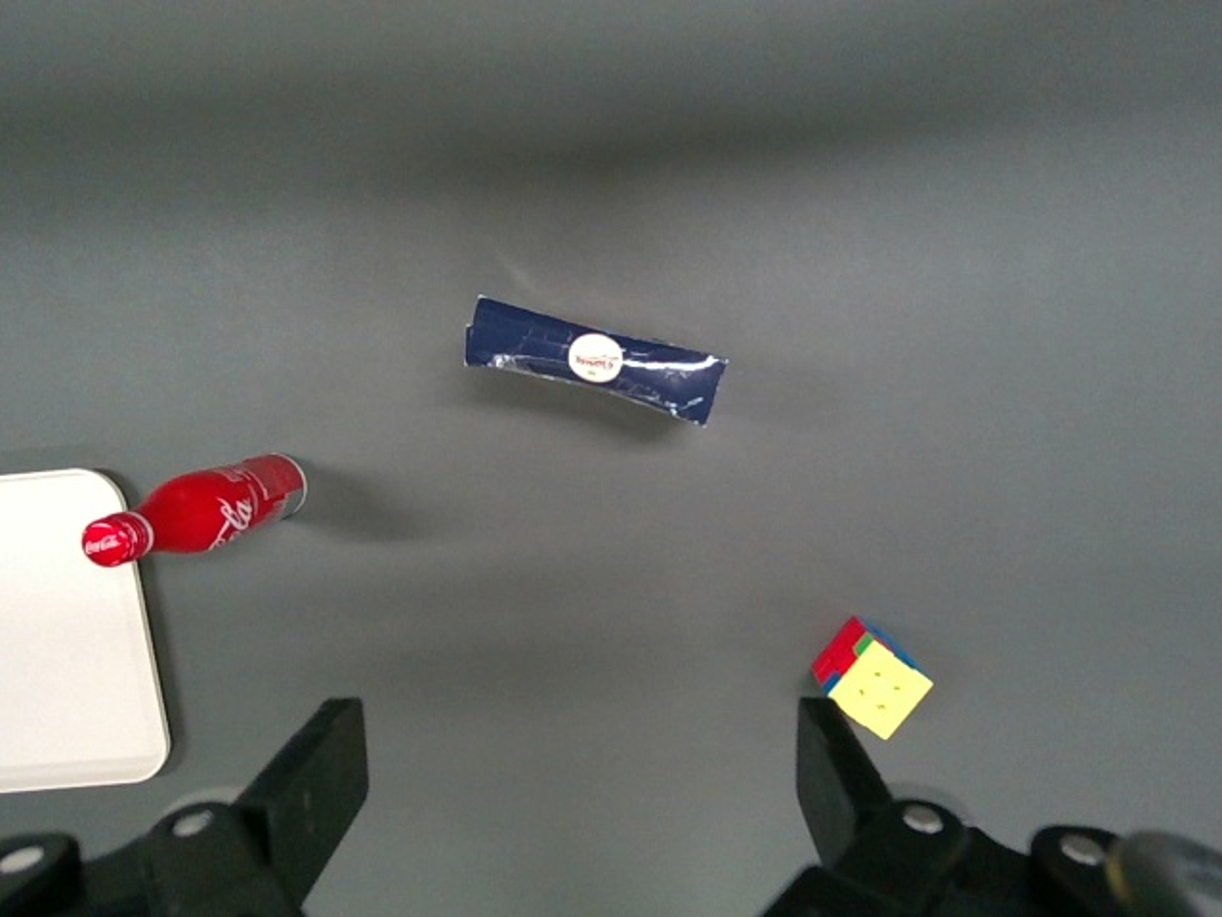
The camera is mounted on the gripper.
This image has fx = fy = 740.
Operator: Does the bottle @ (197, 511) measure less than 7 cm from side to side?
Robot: Yes.
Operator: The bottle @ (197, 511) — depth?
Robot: 46.3 cm.
